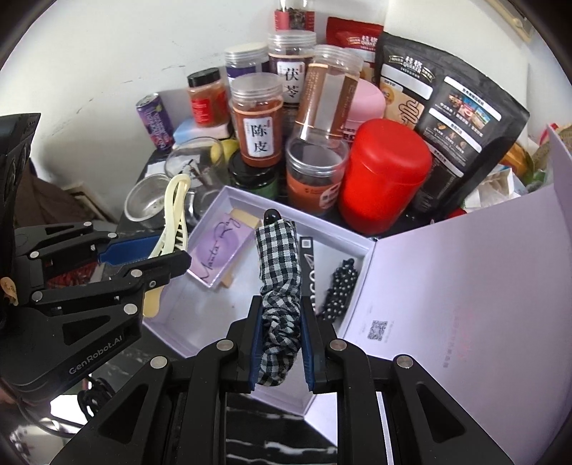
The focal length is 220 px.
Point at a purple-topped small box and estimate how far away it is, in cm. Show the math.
Pixel: (219, 244)
Opposite edges: (195, 276), (238, 220)
Apparent size = sqrt((238 - 195)^2 + (276 - 220)^2) = 71 px
Actual size ≈ 8.7 cm
Depth = focal length * actual size / apparent size = 220 * 8.7 / 71 = 27.0 cm
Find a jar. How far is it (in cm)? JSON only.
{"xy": [257, 94], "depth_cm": 19.3}
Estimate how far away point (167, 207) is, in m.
0.14
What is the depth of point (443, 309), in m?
0.13
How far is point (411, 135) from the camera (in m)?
0.21
